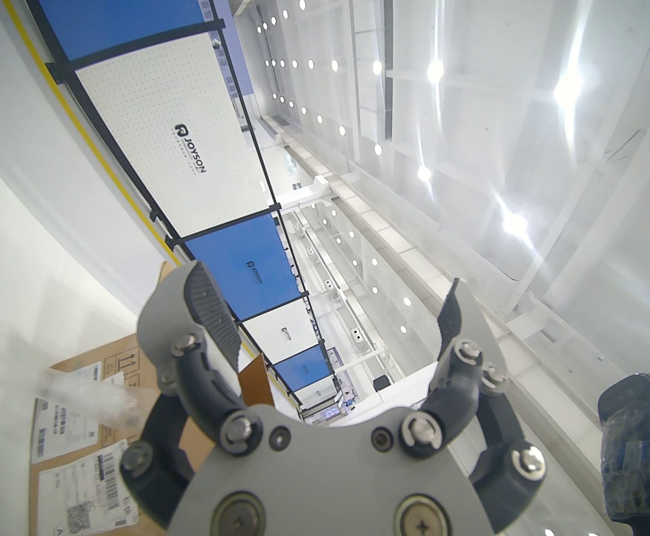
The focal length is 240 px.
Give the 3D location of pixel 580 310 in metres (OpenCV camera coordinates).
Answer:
(4.065, 0.698, 3.689)

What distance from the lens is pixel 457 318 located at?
0.099m

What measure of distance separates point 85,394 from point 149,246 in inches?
87.86

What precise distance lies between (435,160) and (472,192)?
1052 mm

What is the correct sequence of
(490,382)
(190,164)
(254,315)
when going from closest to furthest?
1. (490,382)
2. (190,164)
3. (254,315)

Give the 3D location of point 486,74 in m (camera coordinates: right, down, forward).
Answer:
(2.495, -3.111, 3.649)

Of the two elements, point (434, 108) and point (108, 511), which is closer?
point (108, 511)

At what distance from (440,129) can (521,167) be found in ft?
5.600

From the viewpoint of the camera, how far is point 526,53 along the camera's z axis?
305.1cm

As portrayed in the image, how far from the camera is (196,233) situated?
2.507m

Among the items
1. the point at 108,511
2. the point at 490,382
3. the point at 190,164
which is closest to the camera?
the point at 490,382

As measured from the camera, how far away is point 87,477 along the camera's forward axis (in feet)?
0.698

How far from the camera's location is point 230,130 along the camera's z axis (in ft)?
6.796

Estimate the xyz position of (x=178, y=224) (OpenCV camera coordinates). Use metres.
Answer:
(-1.527, -0.440, 2.384)

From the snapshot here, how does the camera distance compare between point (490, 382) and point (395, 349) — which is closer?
point (490, 382)

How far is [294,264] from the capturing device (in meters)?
3.282

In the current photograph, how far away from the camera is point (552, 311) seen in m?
4.025

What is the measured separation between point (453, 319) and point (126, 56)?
8.380 ft

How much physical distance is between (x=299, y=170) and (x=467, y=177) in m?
5.549

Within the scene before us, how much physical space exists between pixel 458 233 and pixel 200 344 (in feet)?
19.908

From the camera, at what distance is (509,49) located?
10.550 ft

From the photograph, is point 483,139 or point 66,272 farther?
point 483,139

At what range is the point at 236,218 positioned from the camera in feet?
8.446
